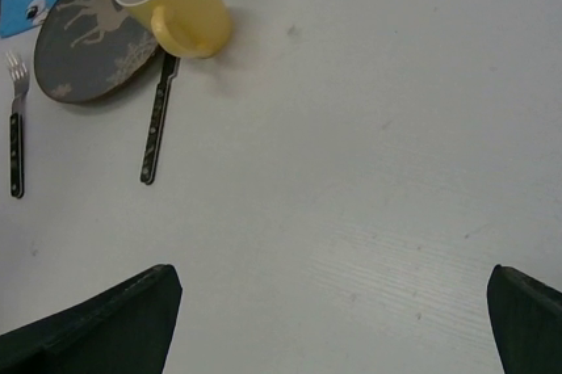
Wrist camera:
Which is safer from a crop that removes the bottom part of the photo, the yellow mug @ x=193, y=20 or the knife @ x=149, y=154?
the yellow mug
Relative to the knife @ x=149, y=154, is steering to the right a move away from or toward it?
away from
